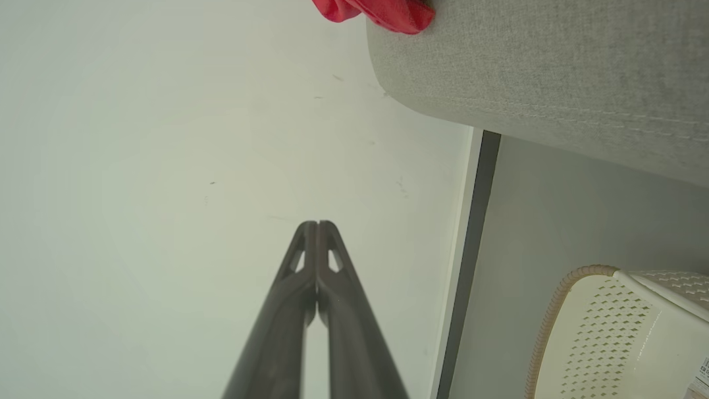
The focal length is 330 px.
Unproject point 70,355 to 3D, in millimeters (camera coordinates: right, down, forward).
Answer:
(-691, 378, 671)

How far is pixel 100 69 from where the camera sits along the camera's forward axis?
1.638ft

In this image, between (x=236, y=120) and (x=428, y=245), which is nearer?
(x=236, y=120)

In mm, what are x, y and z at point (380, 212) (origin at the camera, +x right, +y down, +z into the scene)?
(57, 31, 709)

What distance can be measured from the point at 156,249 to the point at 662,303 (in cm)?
78.4

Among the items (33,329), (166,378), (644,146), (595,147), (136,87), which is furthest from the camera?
(166,378)

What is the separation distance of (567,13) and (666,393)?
53.6 cm

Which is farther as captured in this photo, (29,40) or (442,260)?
(442,260)

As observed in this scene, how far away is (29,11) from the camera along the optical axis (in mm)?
445

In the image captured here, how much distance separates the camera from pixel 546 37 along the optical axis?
6.42 inches

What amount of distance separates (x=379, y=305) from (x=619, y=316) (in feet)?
1.636

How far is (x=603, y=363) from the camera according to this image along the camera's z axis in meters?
0.453

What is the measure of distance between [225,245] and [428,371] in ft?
2.318

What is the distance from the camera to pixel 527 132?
9.35 inches

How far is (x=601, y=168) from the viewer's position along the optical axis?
492 millimetres

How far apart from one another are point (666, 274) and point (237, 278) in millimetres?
712

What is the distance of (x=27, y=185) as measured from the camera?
52.7cm

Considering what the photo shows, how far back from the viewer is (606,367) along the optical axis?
0.455 m

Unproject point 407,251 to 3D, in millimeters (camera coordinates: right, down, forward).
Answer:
(124, 124, 762)

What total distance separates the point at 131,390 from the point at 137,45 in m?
0.839

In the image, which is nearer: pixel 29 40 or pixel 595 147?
pixel 595 147

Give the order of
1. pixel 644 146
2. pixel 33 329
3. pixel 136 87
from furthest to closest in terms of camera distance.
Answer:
pixel 33 329 > pixel 136 87 > pixel 644 146

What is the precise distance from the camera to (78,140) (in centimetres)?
52.6
